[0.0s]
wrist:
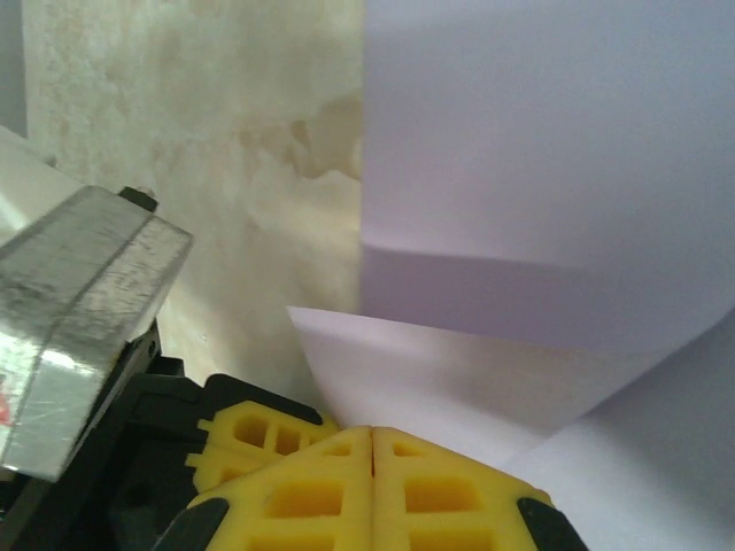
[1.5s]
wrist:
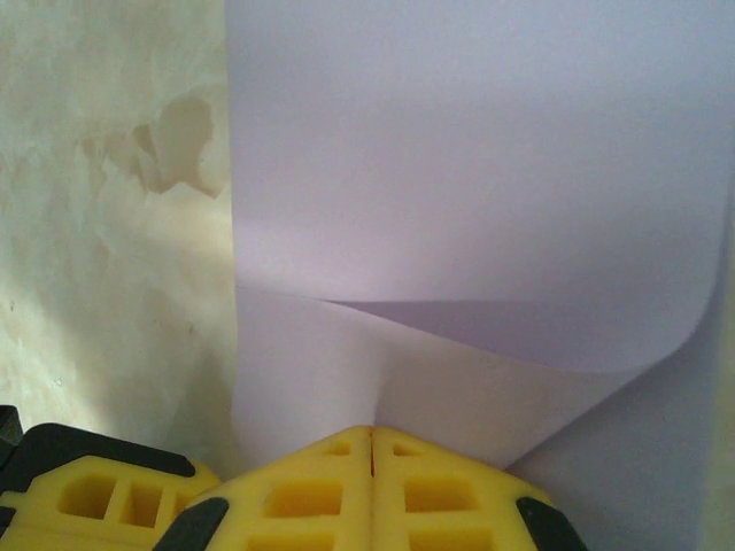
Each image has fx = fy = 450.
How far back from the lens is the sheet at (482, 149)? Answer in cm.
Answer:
From the lens, the sheet at (482, 149) is about 7.7 centimetres away.
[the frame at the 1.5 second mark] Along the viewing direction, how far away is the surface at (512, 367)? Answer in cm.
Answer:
The surface at (512, 367) has a depth from the camera of 7.6 centimetres.
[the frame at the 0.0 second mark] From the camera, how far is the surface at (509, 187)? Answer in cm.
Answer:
The surface at (509, 187) sits 10.9 centimetres from the camera.
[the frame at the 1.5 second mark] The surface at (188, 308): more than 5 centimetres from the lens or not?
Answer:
yes
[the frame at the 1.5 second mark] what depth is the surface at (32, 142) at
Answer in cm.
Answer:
From where the picture was taken, the surface at (32, 142) is about 18.8 centimetres away.
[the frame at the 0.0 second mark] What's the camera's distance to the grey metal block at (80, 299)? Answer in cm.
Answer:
The picture puts the grey metal block at (80, 299) at a depth of 7.0 centimetres.
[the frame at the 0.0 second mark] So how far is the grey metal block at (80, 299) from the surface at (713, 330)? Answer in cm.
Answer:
The distance separating the grey metal block at (80, 299) and the surface at (713, 330) is roughly 11.0 centimetres.
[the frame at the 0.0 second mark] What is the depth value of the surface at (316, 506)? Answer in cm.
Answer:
In camera coordinates, the surface at (316, 506) has a depth of 7.3 centimetres.
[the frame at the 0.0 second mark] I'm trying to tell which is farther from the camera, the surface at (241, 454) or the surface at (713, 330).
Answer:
Comparing the surface at (713, 330) and the surface at (241, 454), the more distant object is the surface at (241, 454).
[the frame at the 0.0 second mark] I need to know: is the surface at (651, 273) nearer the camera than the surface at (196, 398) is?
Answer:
yes
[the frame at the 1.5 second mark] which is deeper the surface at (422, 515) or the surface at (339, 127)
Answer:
Of the surface at (422, 515) and the surface at (339, 127), the one sitting further away is the surface at (339, 127).
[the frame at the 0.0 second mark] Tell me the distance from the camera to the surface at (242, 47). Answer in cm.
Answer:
The surface at (242, 47) sits 18.5 centimetres from the camera.
